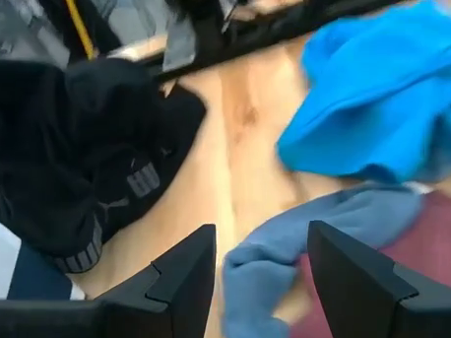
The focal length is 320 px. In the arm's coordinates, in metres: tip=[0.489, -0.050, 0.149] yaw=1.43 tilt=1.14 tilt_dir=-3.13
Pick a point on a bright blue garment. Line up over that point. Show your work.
Bright blue garment: pixel (409, 107)
Spot straight below the gripper: (311, 334)
Error right in the image ≈ 0.101 m
Error up in the image ≈ 0.145 m
Image right, in the arm's axes = (cos(yaw), sin(yaw)) = (cos(1.43), sin(1.43)) = (0.140, 0.990)
Image up, in the arm's axes = (-sin(yaw), cos(yaw)) = (-0.990, 0.140)
Move = error right × image right + error up × image up = 0.101 × (0.140, 0.990) + 0.145 × (-0.990, 0.140) = (-0.129, 0.120) m
New position = tip + move = (0.489, -0.050) + (-0.129, 0.120) = (0.360, 0.070) m
Length of the move = √((-0.129)² + 0.120²) = 0.176 m
Lined up already (within 0.02 m)? 0.176 ≥ 0.02, so no
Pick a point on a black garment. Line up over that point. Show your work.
Black garment: pixel (76, 136)
Spot straight below the gripper: (311, 334)
Error right in the image ≈ -0.165 m
Error up in the image ≈ 0.152 m
Image right, in the arm's axes = (cos(yaw), sin(yaw)) = (cos(1.43), sin(1.43)) = (0.140, 0.990)
Image up, in the arm's axes = (-sin(yaw), cos(yaw)) = (-0.990, 0.140)
Move = error right × image right + error up × image up = -0.165 × (0.140, 0.990) + 0.152 × (-0.990, 0.140) = (-0.174, -0.142) m
New position = tip + move = (0.489, -0.050) + (-0.174, -0.142) = (0.315, -0.192) m
Length of the move = √((-0.174)² + (-0.142)²) = 0.225 m
Lined up already (within 0.02 m)? 0.225 ≥ 0.02, so no
